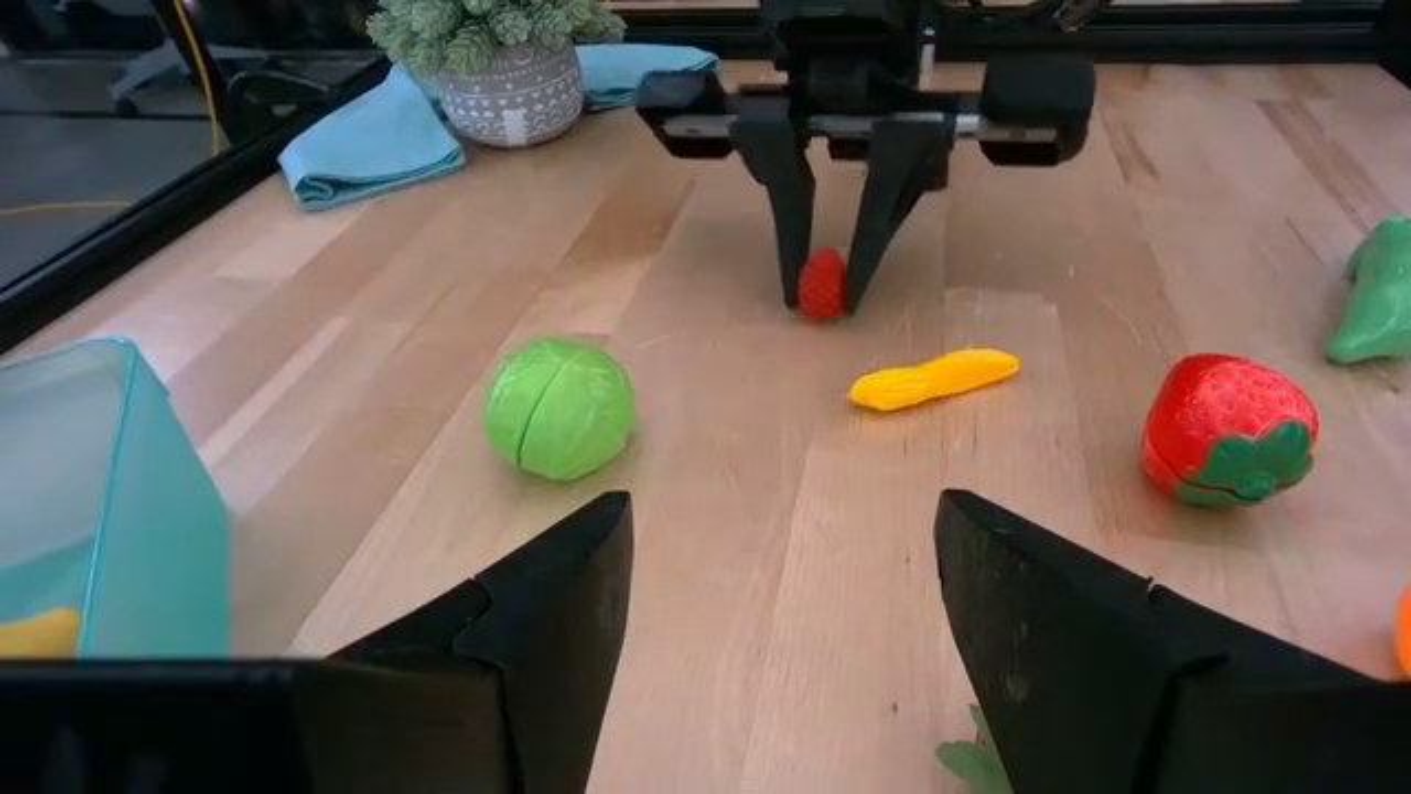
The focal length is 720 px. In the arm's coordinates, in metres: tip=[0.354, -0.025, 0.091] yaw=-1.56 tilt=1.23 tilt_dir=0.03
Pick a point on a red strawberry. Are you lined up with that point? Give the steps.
Red strawberry: pixel (1231, 420)
Where the gripper would land if it went straight down: (769, 792)
Offset right in the picture: about 0.135 m
Offset up in the picture: about 0.080 m
Picture right, in the arm's axes = (cos(yaw), sin(yaw)) = (cos(-1.56), sin(-1.56)) = (0.011, -1.000)
Picture up, in the arm's axes = (-sin(yaw), cos(yaw)) = (1.000, 0.011)
Move = offset right * picture right + offset up * picture up = 0.135 * (0.011, -1.000) + 0.080 * (1.000, 0.011) = (0.081, -0.134) m
New position = tip + move = (0.354, -0.025) + (0.081, -0.134) = (0.435, -0.159) m
Length of the move = sqrt(0.081^2 + (-0.134)^2) = 0.157 m
Lined up (within 0.02 m)? 0.157 >= 0.02, so no
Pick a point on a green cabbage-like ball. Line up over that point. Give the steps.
Green cabbage-like ball: pixel (561, 404)
Where the gripper would land if it went straight down: (769, 792)
Offset right in the picture: about -0.062 m
Offset up in the picture: about 0.105 m
Picture right, in the arm's axes = (cos(yaw), sin(yaw)) = (cos(-1.56), sin(-1.56)) = (0.011, -1.000)
Picture up, in the arm's axes = (-sin(yaw), cos(yaw)) = (1.000, 0.011)
Move = offset right * picture right + offset up * picture up = -0.062 * (0.011, -1.000) + 0.105 * (1.000, 0.011) = (0.104, 0.063) m
New position = tip + move = (0.354, -0.025) + (0.104, 0.063) = (0.458, 0.038) m
Length of the move = sqrt(0.104^2 + 0.063^2) = 0.122 m
Lined up to begin with (within 0.02 m)? 0.122 >= 0.02, so no
